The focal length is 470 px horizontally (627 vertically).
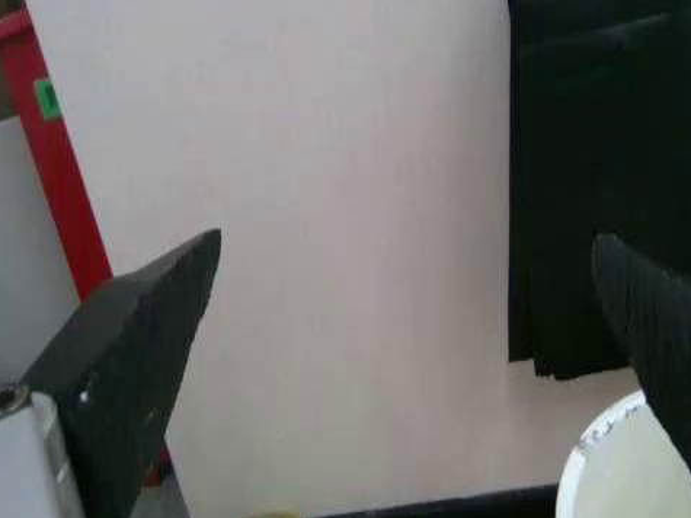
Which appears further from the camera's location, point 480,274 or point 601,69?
point 480,274

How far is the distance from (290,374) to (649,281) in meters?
0.505

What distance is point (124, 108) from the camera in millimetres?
501

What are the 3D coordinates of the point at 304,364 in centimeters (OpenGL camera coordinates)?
(-4.7, -9.4, -56.8)

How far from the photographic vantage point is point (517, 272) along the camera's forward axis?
17.07 inches

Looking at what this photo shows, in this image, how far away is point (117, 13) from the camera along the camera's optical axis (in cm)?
47.3

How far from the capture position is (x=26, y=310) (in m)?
0.802

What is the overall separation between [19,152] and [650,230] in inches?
33.37

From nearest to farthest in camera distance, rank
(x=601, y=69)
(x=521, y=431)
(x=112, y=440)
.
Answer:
(x=112, y=440) → (x=601, y=69) → (x=521, y=431)

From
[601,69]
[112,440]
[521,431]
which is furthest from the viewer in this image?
[521,431]

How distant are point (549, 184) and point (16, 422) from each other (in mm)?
409

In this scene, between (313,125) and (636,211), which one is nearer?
(636,211)

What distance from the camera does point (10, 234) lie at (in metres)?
0.764

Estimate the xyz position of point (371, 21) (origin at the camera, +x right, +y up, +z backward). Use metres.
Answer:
(0.026, 0.170, -0.448)

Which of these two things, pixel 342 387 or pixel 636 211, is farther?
pixel 342 387

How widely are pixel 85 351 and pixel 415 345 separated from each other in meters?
0.479

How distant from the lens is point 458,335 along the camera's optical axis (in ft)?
1.755

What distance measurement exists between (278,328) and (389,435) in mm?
170

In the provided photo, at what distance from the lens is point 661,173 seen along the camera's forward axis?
0.392 m

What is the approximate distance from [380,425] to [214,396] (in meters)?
0.207

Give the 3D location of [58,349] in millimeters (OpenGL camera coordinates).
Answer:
(-52, -12, -88)

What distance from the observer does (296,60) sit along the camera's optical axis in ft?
1.532

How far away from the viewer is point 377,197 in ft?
1.635
